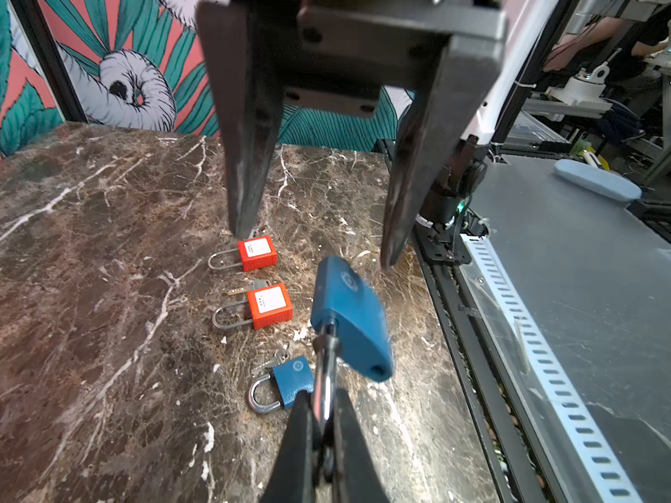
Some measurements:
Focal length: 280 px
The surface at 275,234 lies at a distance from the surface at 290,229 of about 0.026 meters.
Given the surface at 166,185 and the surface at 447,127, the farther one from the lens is the surface at 166,185.
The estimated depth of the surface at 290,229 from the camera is 0.442 meters.
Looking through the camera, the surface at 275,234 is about 0.429 meters away.
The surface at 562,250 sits 0.496 meters from the camera.
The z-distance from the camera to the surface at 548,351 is 0.351 meters.
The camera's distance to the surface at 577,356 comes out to 0.353 meters.
